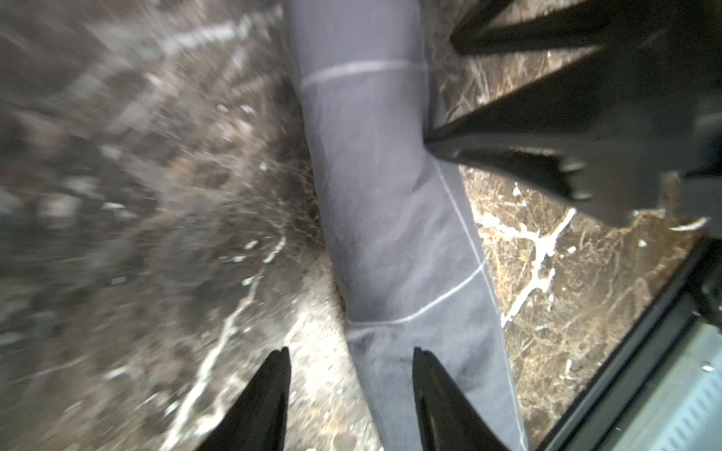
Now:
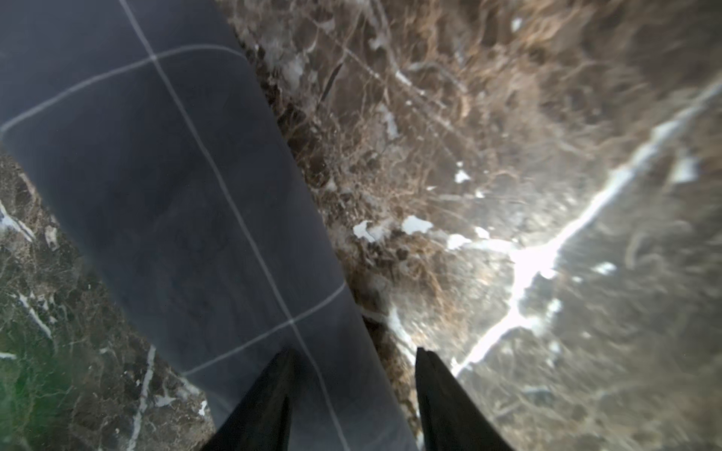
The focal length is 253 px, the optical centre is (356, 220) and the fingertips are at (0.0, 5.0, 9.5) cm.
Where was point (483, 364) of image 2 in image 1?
[518, 315]
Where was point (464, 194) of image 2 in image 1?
[517, 202]
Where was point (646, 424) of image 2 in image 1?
[584, 338]
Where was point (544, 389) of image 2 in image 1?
[545, 327]
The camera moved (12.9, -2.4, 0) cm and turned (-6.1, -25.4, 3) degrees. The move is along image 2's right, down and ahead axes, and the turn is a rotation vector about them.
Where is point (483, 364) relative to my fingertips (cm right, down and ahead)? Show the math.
Same point in image 1: (518, 315)
Lens distortion: small
With the camera's turn undone = (518, 315) rotated by (6.1, 25.4, -3) degrees = (753, 313)
Parallax in x = 753 - 483 = 270 px
Pixels from centre = 753 - 356 = 397 px
Depth = (focal length * move right - pixels from centre * move ahead) / parallax = (253 * 12.9 - 397 * 0) / 270 = (3263.7 - 0) / 270 = 3263.7 / 270 = 12.1 cm
Right of the camera ~ 6.1 cm
Down from the camera ~ 6.5 cm
Offset = (right, down, depth) - fingertips = (6.1, 6.5, 12.1) - (0.0, 5.0, 9.5) = (6.1, 1.5, 2.6) cm
Between the fingers? no
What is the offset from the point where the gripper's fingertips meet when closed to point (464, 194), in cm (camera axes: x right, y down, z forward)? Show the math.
Same point in image 1: (517, 202)
Lens distortion: small
With the camera's turn undone = (517, 202) rotated by (6.1, 25.4, -3) degrees = (763, 137)
Parallax in x = 763 - 464 = 299 px
Pixels from centre = 763 - 356 = 407 px
Depth = (focal length * move right - pixels from centre * move ahead) / parallax = (253 * 12.9 - 407 * 0) / 299 = (3263.7 - 0) / 299 = 3263.7 / 299 = 10.9 cm
Right of the camera = (x - centre x) * depth / focal length = (464 - 356) * 10.9 / 253 = 4.7 cm
Down from the camera = (y - centre y) * depth / focal length = (194 - 220) * 10.9 / 253 = -1.1 cm
Offset = (right, down, depth) - fingertips = (4.7, -1.1, 10.9) - (0.0, 5.0, 9.5) = (4.7, -6.1, 1.4) cm
Between the fingers? no
